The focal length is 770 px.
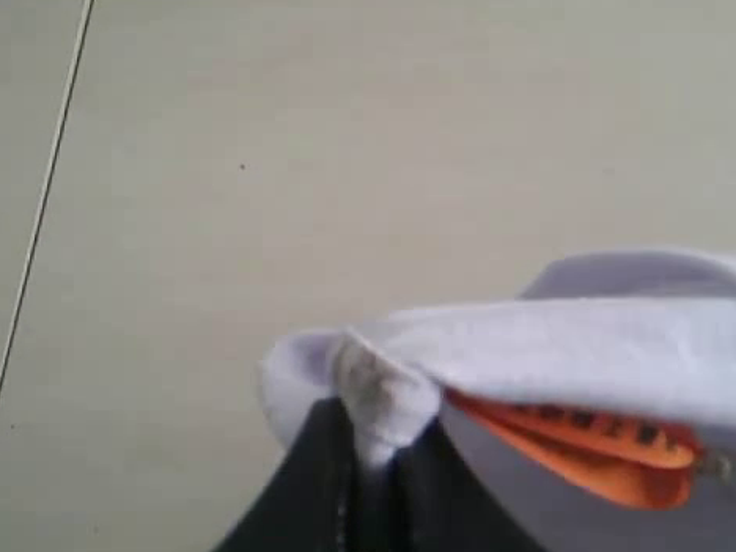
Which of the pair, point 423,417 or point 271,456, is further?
point 271,456

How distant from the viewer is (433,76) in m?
0.607

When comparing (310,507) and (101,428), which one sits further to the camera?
(101,428)

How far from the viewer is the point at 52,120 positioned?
2.082ft

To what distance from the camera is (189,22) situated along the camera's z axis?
2.165ft

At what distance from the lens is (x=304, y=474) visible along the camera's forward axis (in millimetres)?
92

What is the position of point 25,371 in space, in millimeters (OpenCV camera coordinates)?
(-240, 67, 547)

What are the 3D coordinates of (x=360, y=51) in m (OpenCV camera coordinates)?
(-0.006, -0.183, 0.625)

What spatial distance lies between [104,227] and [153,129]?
0.297 feet

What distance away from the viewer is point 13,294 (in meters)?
0.573

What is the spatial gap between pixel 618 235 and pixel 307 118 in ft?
0.820

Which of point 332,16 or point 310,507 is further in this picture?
point 332,16

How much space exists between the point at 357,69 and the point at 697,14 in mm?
266

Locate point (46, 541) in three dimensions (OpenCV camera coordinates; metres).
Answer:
(-0.204, 0.168, 0.498)

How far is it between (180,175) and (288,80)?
11.7 cm

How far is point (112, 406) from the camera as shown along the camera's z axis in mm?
529

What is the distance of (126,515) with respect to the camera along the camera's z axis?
0.499 meters

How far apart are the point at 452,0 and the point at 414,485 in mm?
604

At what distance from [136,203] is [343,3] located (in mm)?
241

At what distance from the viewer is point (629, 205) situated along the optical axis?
1.779ft

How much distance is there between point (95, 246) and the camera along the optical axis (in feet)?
1.906
